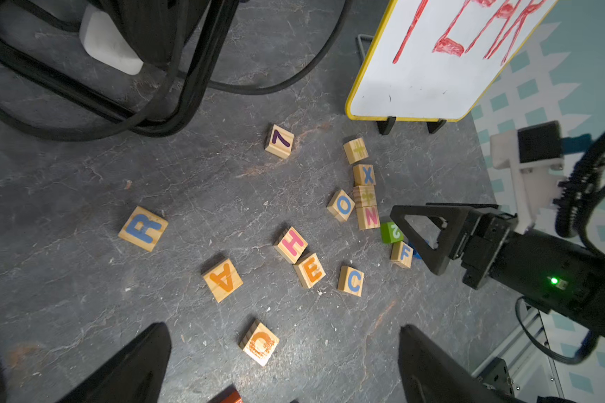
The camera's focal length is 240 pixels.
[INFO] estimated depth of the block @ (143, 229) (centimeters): 21.1
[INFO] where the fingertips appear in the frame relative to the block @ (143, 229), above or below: below
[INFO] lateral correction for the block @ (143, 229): left
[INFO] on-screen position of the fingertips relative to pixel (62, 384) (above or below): above
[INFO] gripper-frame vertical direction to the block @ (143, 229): down
